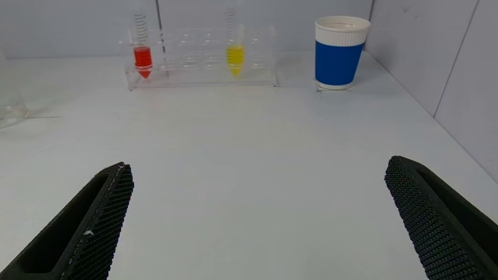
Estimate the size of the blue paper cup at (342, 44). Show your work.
Actual size ≈ 11.2 cm
Endpoints: (342, 16), (342, 89)
Apparent size = 89 - 16 = 73 px
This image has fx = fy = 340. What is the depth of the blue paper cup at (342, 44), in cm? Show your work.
Distance from the camera = focal length × actual size / apparent size = 340 × 11.2 / 73 = 52.2 cm
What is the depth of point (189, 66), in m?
0.55
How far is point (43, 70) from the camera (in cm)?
63.5
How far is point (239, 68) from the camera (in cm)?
53.0
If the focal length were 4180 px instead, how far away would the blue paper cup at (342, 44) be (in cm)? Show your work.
Distance from the camera = focal length × actual size / apparent size = 4180 × 11.2 / 73 = 641.3 cm
